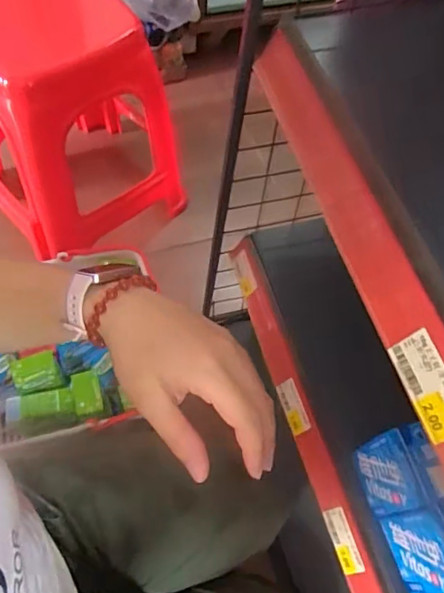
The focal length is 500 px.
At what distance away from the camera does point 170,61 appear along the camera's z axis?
1.403m

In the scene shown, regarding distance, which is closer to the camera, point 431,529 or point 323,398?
point 431,529

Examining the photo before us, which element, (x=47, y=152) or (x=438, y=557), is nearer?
(x=438, y=557)

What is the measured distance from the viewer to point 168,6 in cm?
119.0

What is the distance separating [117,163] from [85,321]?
41.51 inches

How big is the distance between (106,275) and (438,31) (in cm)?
32.4

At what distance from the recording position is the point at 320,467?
586 millimetres

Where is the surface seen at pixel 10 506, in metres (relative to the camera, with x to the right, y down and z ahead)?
(-0.130, 0.128, 0.311)

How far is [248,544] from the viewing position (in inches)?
25.56

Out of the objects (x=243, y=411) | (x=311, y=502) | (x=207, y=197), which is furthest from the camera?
(x=207, y=197)

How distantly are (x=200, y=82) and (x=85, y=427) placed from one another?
3.548 ft

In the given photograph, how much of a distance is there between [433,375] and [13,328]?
302mm

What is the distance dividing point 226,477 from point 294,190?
36.0 centimetres

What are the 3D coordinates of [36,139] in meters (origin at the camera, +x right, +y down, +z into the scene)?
(-0.325, -0.275, 0.865)

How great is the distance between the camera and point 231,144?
569 millimetres

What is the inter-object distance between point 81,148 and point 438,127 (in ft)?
3.632

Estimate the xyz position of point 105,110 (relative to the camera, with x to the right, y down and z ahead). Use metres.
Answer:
(-0.306, -0.489, 1.306)

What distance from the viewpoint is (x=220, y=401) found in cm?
29.4

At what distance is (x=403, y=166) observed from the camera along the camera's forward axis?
18.09 inches

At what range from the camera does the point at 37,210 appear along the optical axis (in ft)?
3.306

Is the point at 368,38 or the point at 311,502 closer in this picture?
the point at 368,38

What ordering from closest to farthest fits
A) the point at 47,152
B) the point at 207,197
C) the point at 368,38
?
the point at 368,38 → the point at 47,152 → the point at 207,197

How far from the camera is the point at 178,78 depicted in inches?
56.46
